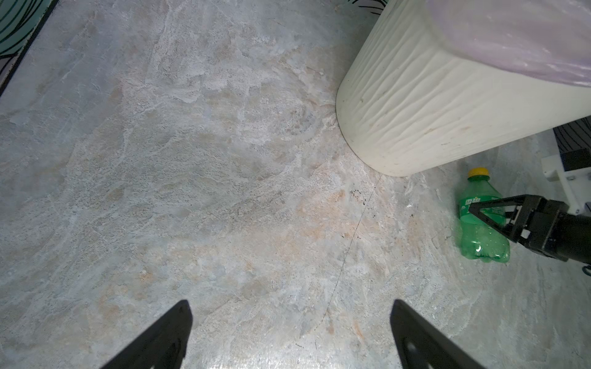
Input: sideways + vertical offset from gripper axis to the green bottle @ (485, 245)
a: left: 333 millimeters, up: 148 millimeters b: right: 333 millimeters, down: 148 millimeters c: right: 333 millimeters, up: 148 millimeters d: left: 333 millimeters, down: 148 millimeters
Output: b
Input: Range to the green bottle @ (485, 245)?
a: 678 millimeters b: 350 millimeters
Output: b
